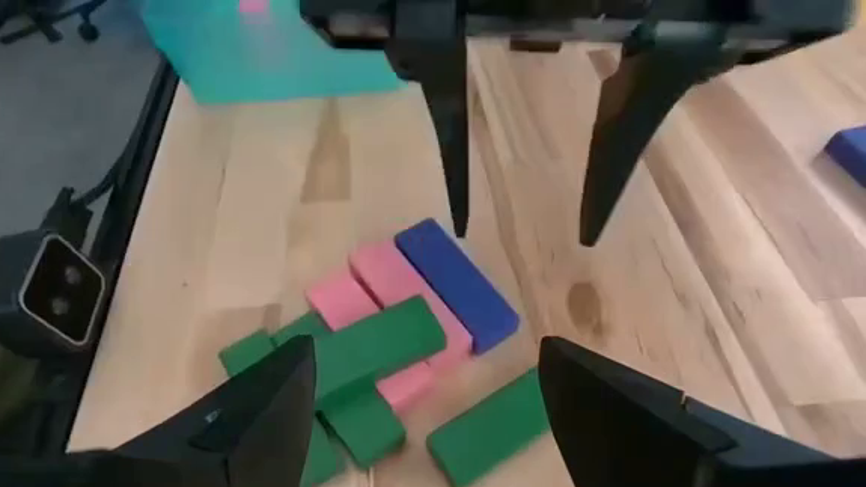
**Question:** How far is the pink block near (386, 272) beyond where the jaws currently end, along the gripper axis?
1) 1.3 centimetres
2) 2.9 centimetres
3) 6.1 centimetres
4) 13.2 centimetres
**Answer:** 4

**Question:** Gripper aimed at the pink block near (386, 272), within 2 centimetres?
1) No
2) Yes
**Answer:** 1

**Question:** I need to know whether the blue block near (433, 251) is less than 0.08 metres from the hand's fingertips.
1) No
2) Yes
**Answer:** 1

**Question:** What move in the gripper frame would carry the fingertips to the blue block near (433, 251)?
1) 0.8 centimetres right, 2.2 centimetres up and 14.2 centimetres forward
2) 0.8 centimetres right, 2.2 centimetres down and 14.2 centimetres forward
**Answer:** 2

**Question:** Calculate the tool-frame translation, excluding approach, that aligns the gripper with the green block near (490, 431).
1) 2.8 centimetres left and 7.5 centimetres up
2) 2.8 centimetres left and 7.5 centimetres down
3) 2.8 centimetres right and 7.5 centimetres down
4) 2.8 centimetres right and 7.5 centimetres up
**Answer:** 3

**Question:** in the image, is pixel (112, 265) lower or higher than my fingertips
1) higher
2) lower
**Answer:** 1

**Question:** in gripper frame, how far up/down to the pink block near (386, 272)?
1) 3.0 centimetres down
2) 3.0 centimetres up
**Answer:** 1

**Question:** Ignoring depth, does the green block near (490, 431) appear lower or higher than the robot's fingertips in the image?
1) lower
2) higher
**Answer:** 1

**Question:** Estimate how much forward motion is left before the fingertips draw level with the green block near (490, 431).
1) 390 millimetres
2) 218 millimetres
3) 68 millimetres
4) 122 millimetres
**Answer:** 3

